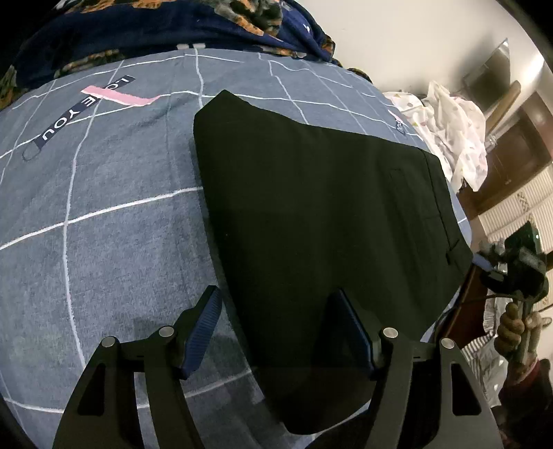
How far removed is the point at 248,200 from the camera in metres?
0.13

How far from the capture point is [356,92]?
1.291 ft

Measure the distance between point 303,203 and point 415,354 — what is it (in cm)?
11.2

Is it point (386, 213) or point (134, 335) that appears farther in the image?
point (386, 213)

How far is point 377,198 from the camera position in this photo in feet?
0.56

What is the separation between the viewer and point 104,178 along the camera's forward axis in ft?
0.38

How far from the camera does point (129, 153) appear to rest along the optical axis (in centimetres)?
13.3

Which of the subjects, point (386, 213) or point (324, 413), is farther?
point (386, 213)

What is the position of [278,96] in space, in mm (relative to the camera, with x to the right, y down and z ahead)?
(2, -183, 241)

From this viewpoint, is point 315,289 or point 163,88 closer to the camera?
point 315,289

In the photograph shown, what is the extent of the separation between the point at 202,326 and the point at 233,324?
0.130 feet

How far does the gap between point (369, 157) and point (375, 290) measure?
126mm

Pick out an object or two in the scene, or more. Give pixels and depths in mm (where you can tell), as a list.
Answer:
- white spotted cloth (453,121)
- dark blue flowered blanket (166,31)
- grey checked bedsheet (103,221): 107 mm

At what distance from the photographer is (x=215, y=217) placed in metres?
0.13

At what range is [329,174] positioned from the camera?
0.16 metres

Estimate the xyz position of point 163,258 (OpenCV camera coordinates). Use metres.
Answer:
(-0.070, 0.015, 0.117)

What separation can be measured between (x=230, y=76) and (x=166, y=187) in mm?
199

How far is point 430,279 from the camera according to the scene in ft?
0.56
